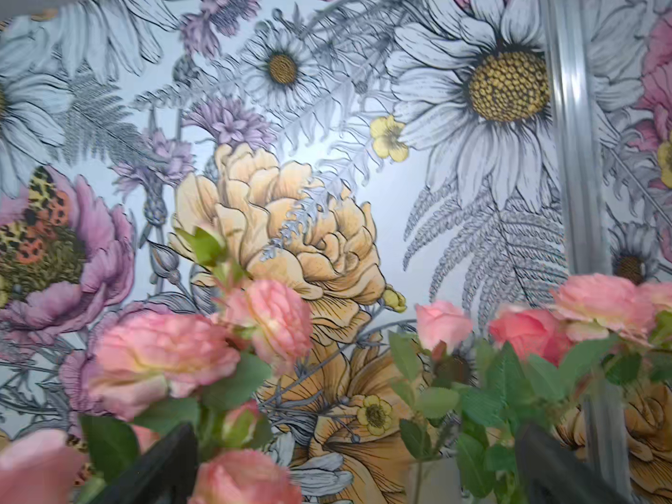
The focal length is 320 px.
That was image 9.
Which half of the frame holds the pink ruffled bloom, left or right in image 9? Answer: right
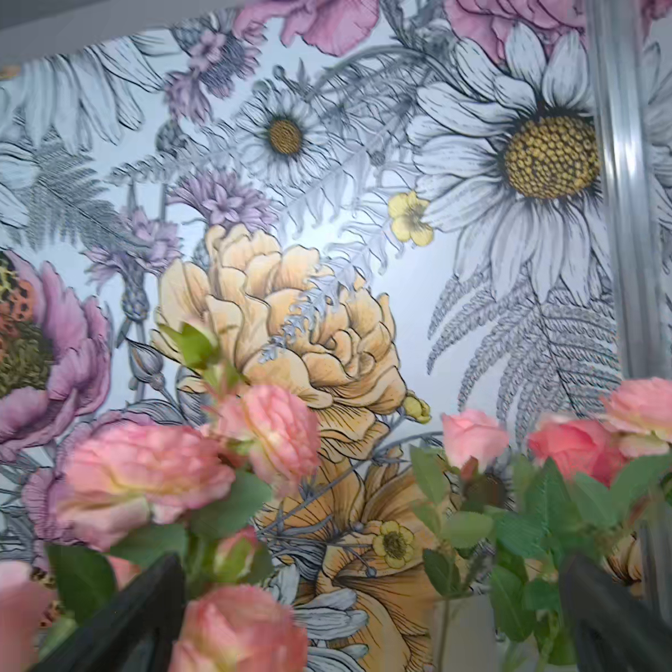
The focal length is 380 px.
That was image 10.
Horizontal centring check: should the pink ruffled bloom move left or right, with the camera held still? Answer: left
